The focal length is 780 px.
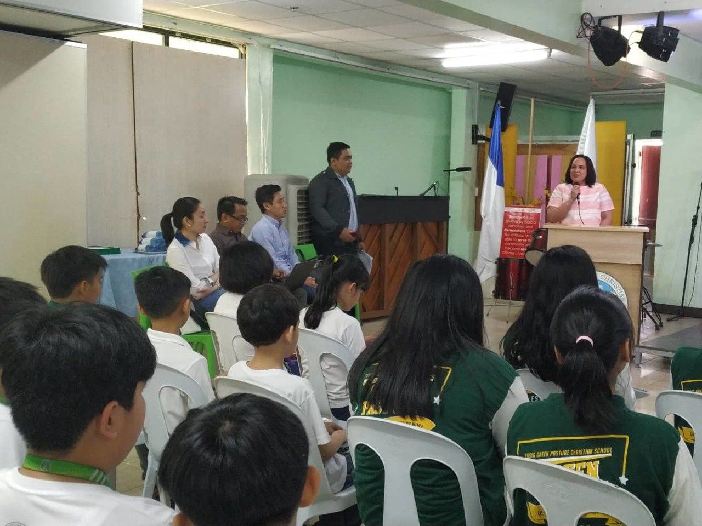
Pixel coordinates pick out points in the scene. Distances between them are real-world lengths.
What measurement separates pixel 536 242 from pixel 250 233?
261 cm

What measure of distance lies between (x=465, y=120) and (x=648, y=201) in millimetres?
2455

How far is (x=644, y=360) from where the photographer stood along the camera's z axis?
592 centimetres

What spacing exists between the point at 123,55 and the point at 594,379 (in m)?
5.46

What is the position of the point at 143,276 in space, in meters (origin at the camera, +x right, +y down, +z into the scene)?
(-0.72, 0.05, 2.76)

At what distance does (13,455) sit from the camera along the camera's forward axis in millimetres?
1529

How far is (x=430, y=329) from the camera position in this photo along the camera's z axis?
190cm

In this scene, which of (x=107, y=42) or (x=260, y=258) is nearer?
(x=260, y=258)

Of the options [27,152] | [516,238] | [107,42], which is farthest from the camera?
[516,238]

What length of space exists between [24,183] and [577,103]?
928 cm

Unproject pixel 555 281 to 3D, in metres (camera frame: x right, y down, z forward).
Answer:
(0.67, 0.06, 2.49)

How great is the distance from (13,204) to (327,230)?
2228mm

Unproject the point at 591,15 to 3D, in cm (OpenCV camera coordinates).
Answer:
(176, -182, 561)

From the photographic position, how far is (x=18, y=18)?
14.8 feet

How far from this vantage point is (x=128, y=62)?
618cm

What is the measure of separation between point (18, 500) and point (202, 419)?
302 mm

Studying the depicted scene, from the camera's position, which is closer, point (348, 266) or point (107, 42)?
point (348, 266)

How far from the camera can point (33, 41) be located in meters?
4.80

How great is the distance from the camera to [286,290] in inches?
97.8

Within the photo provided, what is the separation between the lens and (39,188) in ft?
16.1

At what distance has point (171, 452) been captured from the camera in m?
1.04

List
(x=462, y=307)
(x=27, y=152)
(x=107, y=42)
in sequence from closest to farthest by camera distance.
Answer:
1. (x=462, y=307)
2. (x=27, y=152)
3. (x=107, y=42)

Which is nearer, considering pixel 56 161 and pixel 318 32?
pixel 56 161
